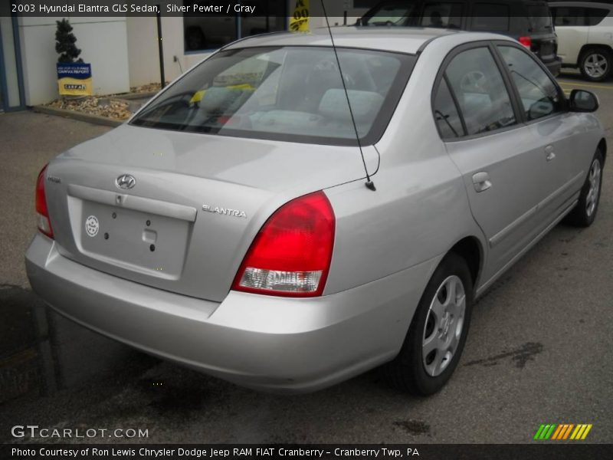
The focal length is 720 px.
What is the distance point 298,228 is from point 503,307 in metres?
2.29

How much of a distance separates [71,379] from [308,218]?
1.65 meters

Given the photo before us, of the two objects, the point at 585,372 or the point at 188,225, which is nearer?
the point at 188,225

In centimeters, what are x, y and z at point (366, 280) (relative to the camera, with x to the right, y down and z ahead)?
(23, 20, 274)

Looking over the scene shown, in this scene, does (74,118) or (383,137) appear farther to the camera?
(74,118)

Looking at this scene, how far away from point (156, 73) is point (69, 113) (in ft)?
9.39

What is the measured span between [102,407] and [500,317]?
2.35m

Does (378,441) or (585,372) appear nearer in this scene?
(378,441)

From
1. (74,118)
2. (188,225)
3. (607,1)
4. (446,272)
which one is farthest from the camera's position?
(607,1)

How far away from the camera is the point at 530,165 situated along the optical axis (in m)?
4.12

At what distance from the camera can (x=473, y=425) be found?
10.4 ft

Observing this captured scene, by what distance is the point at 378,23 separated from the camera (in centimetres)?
1180

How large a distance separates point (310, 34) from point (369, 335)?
2005mm

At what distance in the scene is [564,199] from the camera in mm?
5016

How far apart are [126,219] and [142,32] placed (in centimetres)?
983

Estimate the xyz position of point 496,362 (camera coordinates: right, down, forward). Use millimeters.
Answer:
(993, 689, 3729)

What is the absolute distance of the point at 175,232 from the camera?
2.74m

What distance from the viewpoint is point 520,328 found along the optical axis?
13.6 feet

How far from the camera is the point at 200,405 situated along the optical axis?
3.29m

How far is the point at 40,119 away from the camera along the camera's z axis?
9.67 m

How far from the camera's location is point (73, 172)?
10.0 feet

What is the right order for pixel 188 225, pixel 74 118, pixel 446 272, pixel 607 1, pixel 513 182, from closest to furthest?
pixel 188 225, pixel 446 272, pixel 513 182, pixel 74 118, pixel 607 1

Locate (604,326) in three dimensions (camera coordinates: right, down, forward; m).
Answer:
(1.74, 0.56, 4.16)
